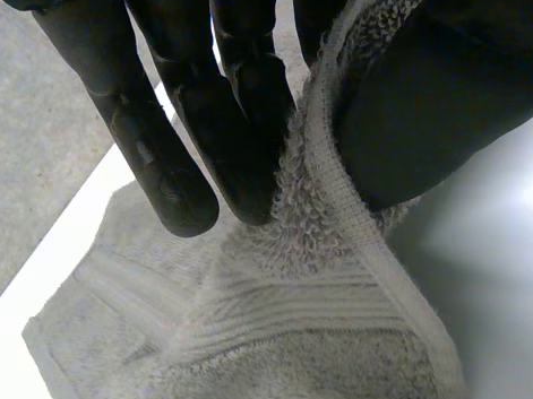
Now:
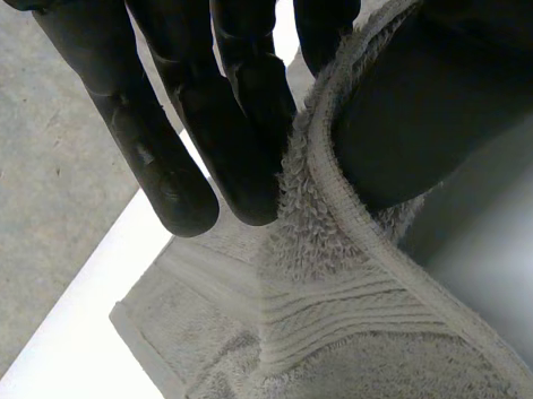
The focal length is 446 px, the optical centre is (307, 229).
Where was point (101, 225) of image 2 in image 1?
[27, 242]
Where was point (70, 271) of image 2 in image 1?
out of view
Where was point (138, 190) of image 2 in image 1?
[69, 203]
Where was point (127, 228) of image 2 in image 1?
[55, 245]
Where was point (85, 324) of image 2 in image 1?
[4, 355]
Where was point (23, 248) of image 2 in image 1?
out of view
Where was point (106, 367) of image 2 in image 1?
out of view
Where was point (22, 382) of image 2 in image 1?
out of view
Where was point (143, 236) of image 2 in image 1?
[71, 254]
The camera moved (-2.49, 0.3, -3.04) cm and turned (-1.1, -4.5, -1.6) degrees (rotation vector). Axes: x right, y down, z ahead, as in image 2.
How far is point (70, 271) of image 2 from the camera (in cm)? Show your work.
Same point in image 1: out of view, so can't triangulate
Depth by eye ≈ 63.1 cm
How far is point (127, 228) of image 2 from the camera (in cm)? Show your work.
Same point in image 1: (55, 245)
Lens distortion: small
With the camera's turn undone = (55, 245) rotated by (1.1, 4.5, 1.6) degrees = (99, 230)
Shift in x = 99 - 127 = -28 px
Pixels from centre = 99 - 307 = -208 px
Depth = (focal length * move right - pixels from centre * move ahead) / shift = (446 * (-2.49) - (-208) * (-3.04)) / (-28) = (-1110.54 - 632.32) / (-28) = -1742.86 / (-28) = 62.2 cm
